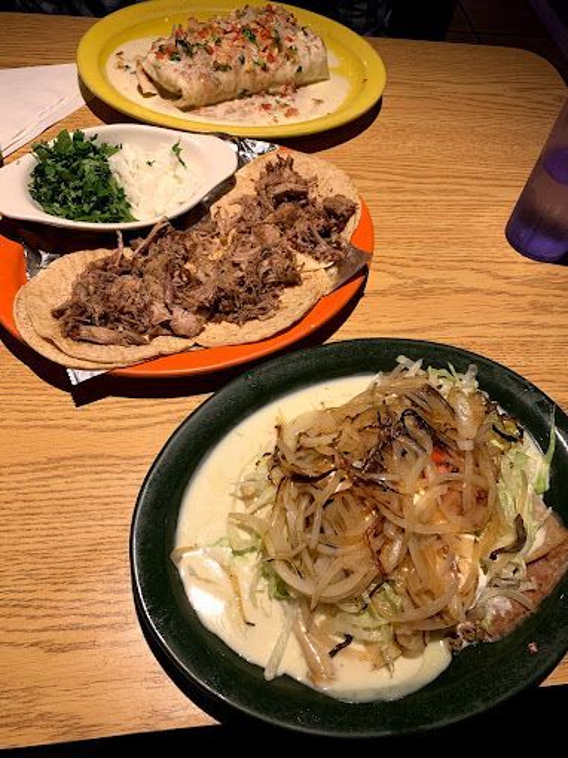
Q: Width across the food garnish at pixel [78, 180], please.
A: 8.7 centimeters.
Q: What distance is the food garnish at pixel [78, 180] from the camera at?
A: 76.7 centimeters.
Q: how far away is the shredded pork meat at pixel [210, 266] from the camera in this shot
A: 74.8 centimeters.
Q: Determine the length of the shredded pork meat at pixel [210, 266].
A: 21.4 centimeters.
